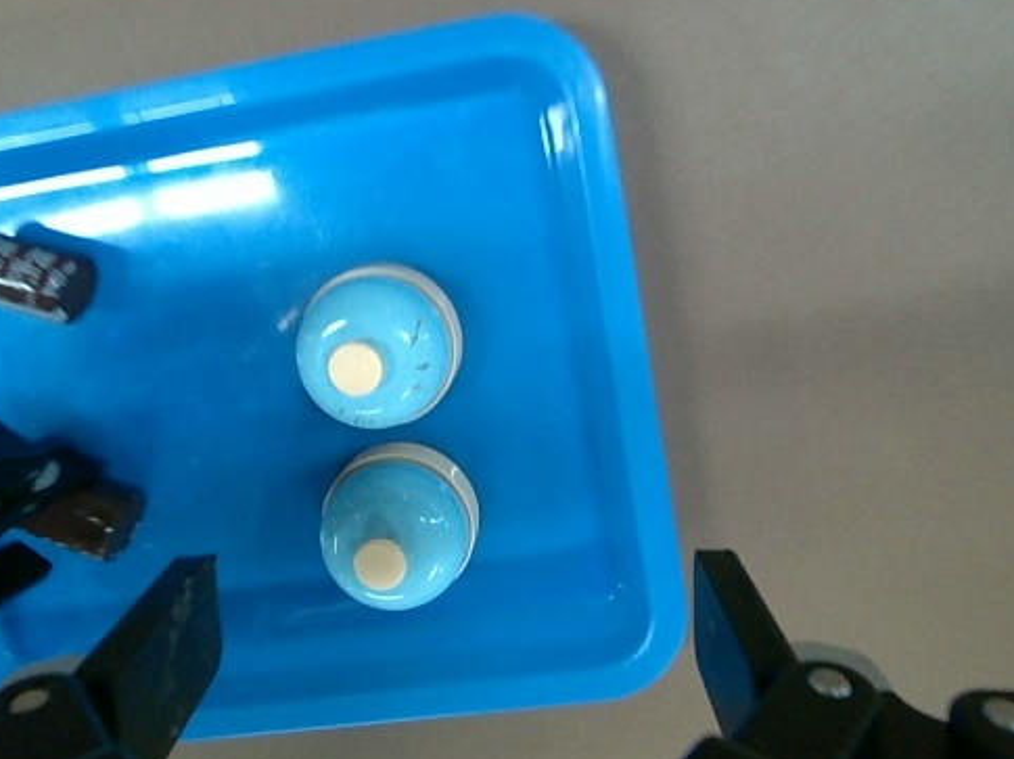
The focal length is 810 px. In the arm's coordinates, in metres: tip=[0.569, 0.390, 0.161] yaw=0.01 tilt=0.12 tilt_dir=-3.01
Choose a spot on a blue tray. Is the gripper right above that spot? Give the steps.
Blue tray: pixel (450, 149)
Where the gripper would land: (528, 366)
Gap right in the image: about -0.029 m
Gap up in the image: about 0.087 m
Image right, in the arm's axes = (cos(yaw), sin(yaw)) = (cos(0.01), sin(0.01)) = (1.000, 0.010)
Image up, in the arm's axes = (-sin(yaw), cos(yaw)) = (-0.010, 1.000)
Move = gap right * image right + gap up * image up = -0.029 * (1.000, 0.010) + 0.087 * (-0.010, 1.000) = (-0.030, 0.087) m
Goal = tip + move = (0.569, 0.390) + (-0.030, 0.087) = (0.539, 0.477) m
Distance to move = sqrt((-0.030)^2 + 0.087^2) = 0.092 m
Lined up (within 0.02 m)? 0.092 >= 0.02, so no
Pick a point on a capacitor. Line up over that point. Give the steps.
Capacitor: pixel (9, 270)
Where the gripper would land: (528, 366)
Gap right in the image: about -0.203 m
Gap up in the image: about 0.043 m
Image right, in the arm's axes = (cos(yaw), sin(yaw)) = (cos(0.01), sin(0.01)) = (1.000, 0.010)
Image up, in the arm's axes = (-sin(yaw), cos(yaw)) = (-0.010, 1.000)
Move = gap right * image right + gap up * image up = -0.203 * (1.000, 0.010) + 0.043 * (-0.010, 1.000) = (-0.203, 0.041) m
Goal = tip + move = (0.569, 0.390) + (-0.203, 0.041) = (0.366, 0.431) m
Distance to move = sqrt((-0.203)^2 + 0.041^2) = 0.207 m
Already lined up (within 0.02 m)? 0.207 >= 0.02, so no
